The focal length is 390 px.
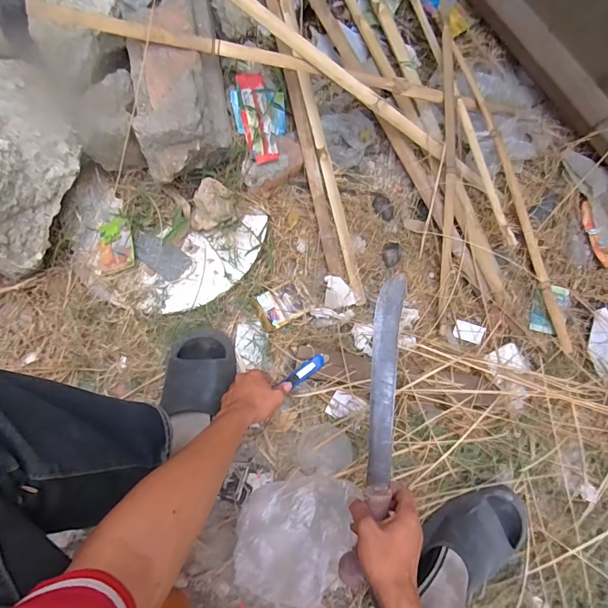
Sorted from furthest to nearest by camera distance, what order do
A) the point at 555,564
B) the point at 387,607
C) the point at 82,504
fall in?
the point at 555,564
the point at 387,607
the point at 82,504

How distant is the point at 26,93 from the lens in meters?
0.695

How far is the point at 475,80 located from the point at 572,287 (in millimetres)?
453

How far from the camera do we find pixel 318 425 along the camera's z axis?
697 millimetres

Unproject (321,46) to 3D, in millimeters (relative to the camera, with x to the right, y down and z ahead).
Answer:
(36, -536, 820)

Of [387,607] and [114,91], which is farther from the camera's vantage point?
[114,91]

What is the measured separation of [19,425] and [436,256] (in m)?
0.686

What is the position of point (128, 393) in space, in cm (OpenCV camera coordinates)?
(-31.4, 16.0, 70.6)

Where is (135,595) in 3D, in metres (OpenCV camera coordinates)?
(-0.129, 0.222, 0.300)

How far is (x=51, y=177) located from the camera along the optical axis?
2.077 feet

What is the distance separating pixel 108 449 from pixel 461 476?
1.803 feet

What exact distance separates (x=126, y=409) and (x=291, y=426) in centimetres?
30.5

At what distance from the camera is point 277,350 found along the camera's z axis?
724 millimetres

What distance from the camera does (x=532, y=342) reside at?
716mm

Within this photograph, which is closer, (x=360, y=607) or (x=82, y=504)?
(x=82, y=504)

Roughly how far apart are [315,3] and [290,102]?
0.212 meters

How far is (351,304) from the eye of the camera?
745mm

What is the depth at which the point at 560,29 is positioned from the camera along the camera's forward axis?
75.0 cm

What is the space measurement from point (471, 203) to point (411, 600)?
657 mm

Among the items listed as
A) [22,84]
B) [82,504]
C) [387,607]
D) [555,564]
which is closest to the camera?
[82,504]

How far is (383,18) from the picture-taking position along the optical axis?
835mm

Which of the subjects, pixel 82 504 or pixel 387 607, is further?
pixel 387 607

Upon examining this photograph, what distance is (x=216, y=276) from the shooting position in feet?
2.440
